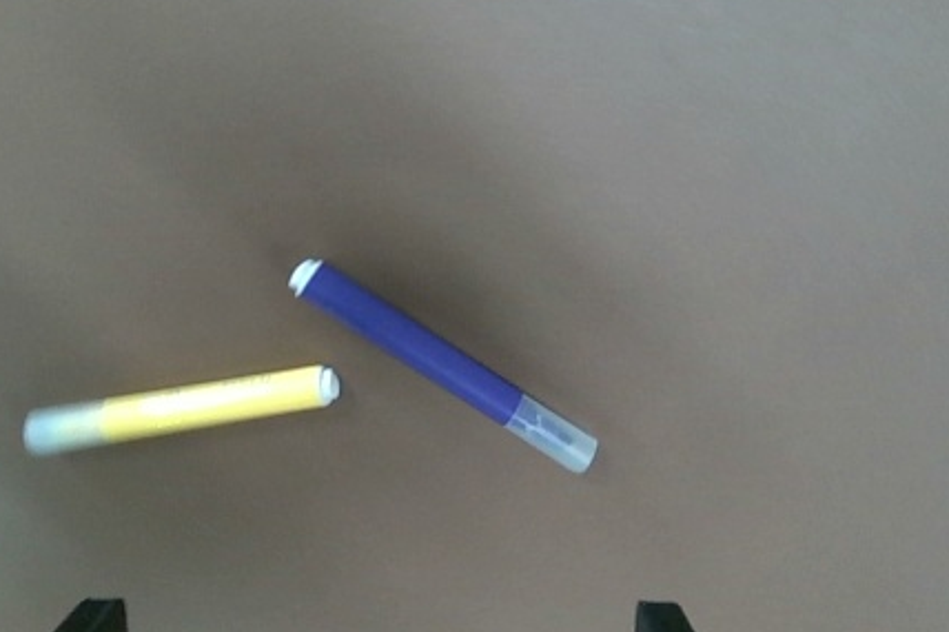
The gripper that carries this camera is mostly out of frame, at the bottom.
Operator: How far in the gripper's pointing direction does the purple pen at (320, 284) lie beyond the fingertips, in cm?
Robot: About 15.9 cm.
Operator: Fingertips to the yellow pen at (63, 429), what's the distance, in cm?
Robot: About 23.0 cm.
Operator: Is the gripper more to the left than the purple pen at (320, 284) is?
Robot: No.
